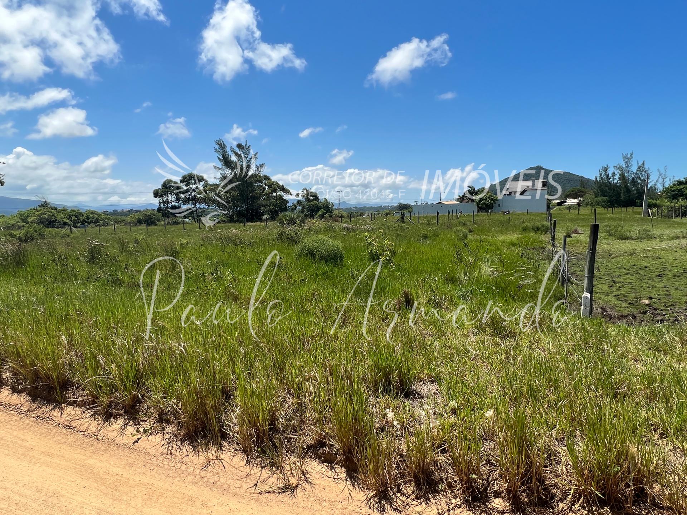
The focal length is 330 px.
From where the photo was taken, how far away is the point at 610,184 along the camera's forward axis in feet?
173

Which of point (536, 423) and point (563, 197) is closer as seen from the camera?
point (536, 423)

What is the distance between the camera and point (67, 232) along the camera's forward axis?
20.2 meters

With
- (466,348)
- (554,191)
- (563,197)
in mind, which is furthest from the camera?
(563,197)

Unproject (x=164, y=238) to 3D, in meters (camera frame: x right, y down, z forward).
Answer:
(-7.52, -0.81, 13.89)

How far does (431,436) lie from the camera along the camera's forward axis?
229 cm

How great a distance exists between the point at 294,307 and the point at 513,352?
10.4 feet

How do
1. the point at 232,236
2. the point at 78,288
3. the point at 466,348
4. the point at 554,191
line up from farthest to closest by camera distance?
the point at 554,191 → the point at 232,236 → the point at 78,288 → the point at 466,348

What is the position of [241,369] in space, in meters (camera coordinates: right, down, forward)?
(-0.94, 1.04, 3.04)

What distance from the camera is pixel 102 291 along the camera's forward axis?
6.02 meters

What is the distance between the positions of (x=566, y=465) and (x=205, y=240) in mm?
12772

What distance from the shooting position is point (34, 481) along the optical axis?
2193 mm

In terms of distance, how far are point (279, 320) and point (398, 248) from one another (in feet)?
24.4

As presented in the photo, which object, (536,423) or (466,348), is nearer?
(536,423)

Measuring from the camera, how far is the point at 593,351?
3.56 m

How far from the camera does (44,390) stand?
317 centimetres

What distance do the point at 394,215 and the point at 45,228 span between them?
3772 centimetres

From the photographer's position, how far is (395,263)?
900 centimetres

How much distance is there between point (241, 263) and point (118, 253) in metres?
4.24

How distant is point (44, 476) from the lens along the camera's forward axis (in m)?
2.24

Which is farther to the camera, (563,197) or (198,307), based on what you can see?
(563,197)

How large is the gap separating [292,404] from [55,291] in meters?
5.73

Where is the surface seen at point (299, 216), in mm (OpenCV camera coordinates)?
(-3331, -3114, 25078)
